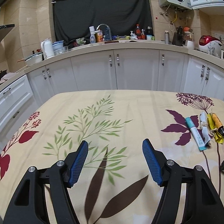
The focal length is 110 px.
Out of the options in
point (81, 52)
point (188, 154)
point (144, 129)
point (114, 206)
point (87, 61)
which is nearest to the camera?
point (114, 206)

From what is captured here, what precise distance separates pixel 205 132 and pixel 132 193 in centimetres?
20.2

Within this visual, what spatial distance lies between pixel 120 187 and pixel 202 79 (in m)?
1.046

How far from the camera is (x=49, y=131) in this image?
243 millimetres

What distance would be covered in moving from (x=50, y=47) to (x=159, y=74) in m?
1.363

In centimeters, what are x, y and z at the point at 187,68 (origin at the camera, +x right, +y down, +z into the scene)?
(82.3, -48.9, 86.4)

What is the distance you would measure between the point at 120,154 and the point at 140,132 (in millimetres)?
66

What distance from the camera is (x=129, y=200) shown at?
10.9 centimetres

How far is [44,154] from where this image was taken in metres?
0.183

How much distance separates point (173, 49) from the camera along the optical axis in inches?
30.53

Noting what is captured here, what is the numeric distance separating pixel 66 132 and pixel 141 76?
3.206ft

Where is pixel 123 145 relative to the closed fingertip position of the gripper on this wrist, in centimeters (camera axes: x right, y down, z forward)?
(1.9, 2.4, 6.2)

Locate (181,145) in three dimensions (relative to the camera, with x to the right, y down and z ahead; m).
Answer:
(0.136, 0.066, 0.167)

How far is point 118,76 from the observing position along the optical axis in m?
1.035

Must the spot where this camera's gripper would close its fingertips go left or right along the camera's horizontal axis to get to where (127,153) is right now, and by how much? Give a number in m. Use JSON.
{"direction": "right", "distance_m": 0.024}

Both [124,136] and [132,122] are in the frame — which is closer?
[124,136]

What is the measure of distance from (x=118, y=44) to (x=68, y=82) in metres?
0.659

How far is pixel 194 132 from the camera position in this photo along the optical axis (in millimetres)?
177

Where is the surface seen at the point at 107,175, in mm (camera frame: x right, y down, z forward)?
(-7, 101, 146)

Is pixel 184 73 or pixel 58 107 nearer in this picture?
pixel 58 107

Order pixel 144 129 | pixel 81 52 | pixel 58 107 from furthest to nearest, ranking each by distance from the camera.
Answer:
pixel 81 52 > pixel 58 107 > pixel 144 129

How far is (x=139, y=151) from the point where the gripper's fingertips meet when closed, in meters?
0.074

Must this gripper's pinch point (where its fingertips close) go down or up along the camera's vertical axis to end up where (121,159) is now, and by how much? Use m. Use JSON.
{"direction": "down", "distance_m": 0.042}

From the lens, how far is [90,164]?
0.166 m

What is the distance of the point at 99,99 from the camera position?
0.343 metres

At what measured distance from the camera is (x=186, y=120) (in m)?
0.204
